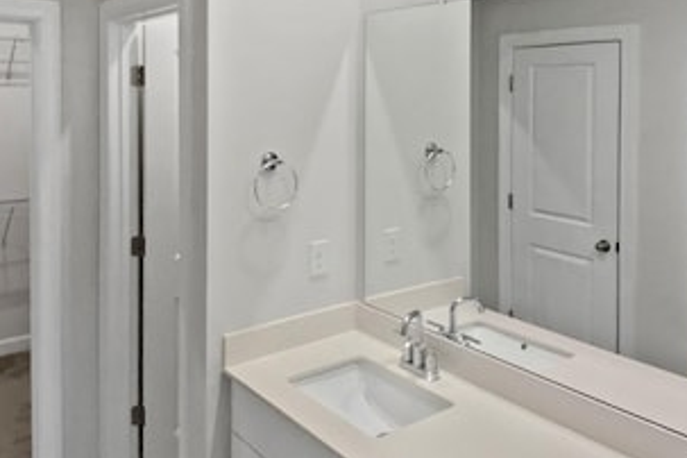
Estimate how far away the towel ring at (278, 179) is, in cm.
240.4
